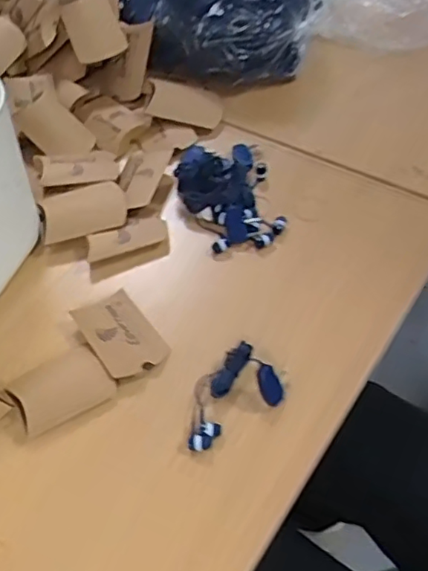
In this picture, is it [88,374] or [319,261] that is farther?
[319,261]

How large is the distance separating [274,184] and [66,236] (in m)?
0.224

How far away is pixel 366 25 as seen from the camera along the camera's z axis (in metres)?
0.792

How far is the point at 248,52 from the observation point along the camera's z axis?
69.0cm

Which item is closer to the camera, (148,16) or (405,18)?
(148,16)

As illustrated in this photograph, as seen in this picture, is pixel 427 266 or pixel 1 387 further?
pixel 427 266

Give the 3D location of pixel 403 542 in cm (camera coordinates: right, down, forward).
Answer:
(18.9, 26.1, 58.9)

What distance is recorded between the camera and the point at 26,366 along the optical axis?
19.03 inches

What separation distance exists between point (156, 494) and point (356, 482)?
10.49 inches

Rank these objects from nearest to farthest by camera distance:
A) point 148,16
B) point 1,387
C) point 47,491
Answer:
point 47,491 → point 1,387 → point 148,16

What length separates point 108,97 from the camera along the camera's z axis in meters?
0.700

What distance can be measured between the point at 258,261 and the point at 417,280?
0.146 metres

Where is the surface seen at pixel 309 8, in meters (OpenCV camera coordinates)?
(0.103, -0.306, 0.696)

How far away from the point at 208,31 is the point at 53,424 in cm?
47.1

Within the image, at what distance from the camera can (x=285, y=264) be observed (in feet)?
1.853

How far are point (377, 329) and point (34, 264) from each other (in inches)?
12.93

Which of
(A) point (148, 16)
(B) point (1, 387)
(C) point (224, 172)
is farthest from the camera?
(A) point (148, 16)

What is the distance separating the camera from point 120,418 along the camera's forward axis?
17.99 inches

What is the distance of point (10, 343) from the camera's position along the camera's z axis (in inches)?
19.78

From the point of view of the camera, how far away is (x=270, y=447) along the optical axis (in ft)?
1.457

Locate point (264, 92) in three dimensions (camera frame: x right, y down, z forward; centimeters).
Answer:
(5.9, -23.3, 74.5)

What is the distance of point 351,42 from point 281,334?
46.1 cm

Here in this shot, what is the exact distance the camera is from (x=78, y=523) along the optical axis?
0.404 meters
